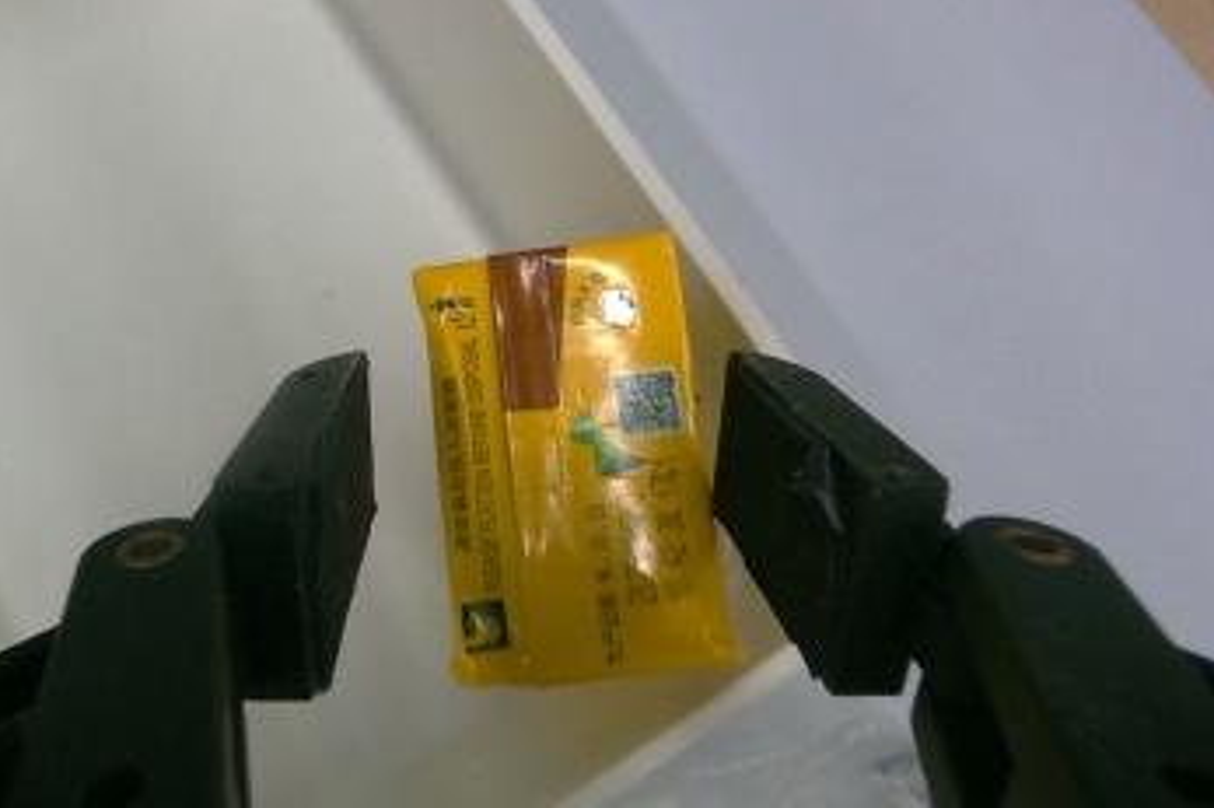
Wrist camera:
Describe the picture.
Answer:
Two dark gripper fingers are positioned on either side of a small yellow drink carton lying in the corner of a white tray.
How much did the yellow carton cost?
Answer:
Can't tell from the photo.
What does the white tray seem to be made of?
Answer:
Probably plastic.
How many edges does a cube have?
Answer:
Twelve.
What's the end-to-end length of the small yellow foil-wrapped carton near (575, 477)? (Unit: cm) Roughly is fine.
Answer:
6 cm
